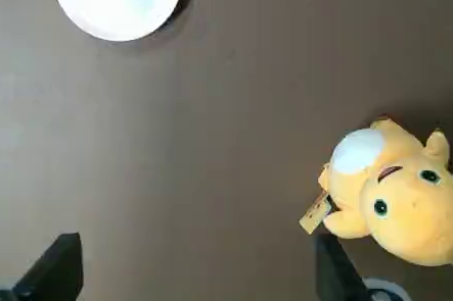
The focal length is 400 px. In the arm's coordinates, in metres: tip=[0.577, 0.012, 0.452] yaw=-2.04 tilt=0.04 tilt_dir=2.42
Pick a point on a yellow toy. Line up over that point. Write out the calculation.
Yellow toy: pixel (392, 188)
Where the gripper would land: (222, 89)
Gap right in the picture ≈ 0.182 m
Gap up in the picture ≈ -0.084 m
Picture right, in the arm's axes = (cos(yaw), sin(yaw)) = (cos(-2.04), sin(-2.04)) = (-0.452, -0.892)
Picture up, in the arm's axes = (-sin(yaw), cos(yaw)) = (0.892, -0.452)
Move = gap right × picture right + gap up × picture up = 0.182 × (-0.452, -0.892) + (-0.084) × (0.892, -0.452) = (-0.157, -0.124) m
Goal = tip + move = (0.577, 0.012) + (-0.157, -0.124) = (0.420, -0.112) m
Distance to move = √((-0.157)² + (-0.124)²) = 0.200 m
Already lined up (within 0.02 m)? 0.200 ≥ 0.02, so no
